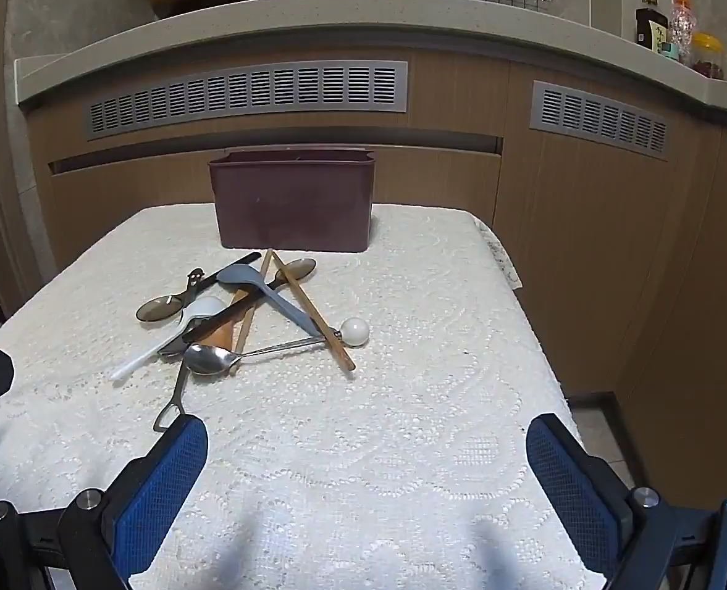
Q1. Range to the grey-blue spoon located at (252, 281)?
A1. ~332 millimeters.

Q2. From this vantage point, how far off is the surface at (597, 583)?
A2. ~118 millimeters.

Q3. depth of the steel spoon located at (212, 360)
A3. ~246 millimeters.

Q4. Looking at this photo, what's the depth of the table located at (431, 318)?
A4. ~318 millimeters.

Q5. Along the camera's viewing axis, how much farther is the dark maroon holder box located at (292, 207) than the surface at (428, 452)?
A5. ~202 millimeters.

